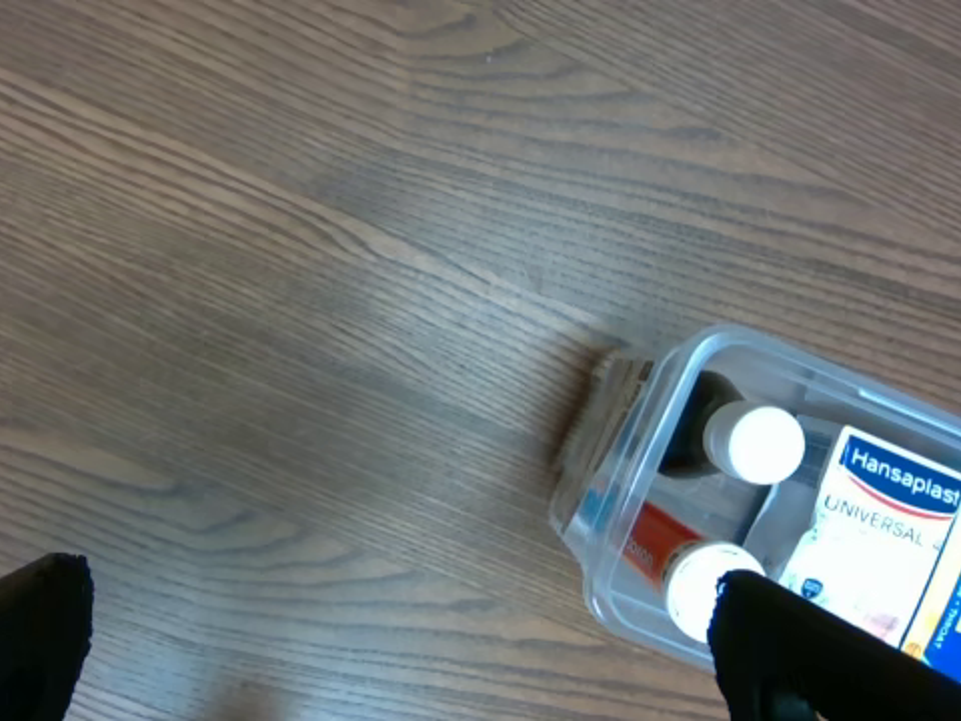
Current distance from fingertips to the container seen at (737, 511)? Reply in plain English.

Straight-line range from the fingertips to the container seen at (737, 511): 13 inches.

